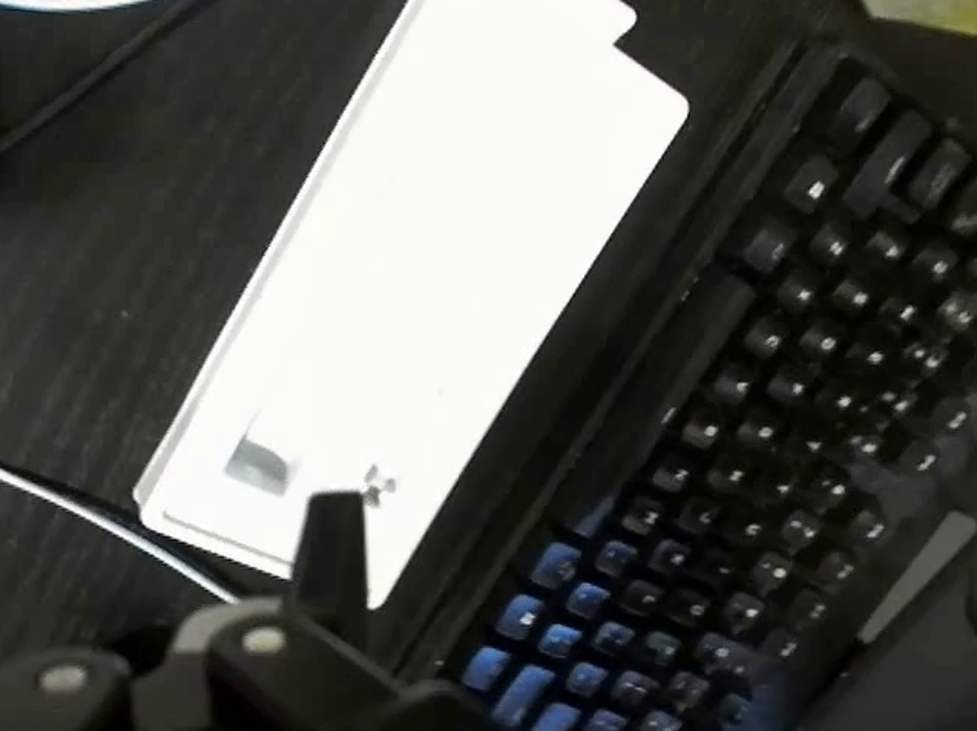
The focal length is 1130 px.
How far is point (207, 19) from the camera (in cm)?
32.8
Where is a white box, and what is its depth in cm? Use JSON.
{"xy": [421, 250], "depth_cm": 37.1}
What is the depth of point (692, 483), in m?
0.404
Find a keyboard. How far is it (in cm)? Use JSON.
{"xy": [782, 376], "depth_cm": 39.4}
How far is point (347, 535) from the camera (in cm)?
14.4
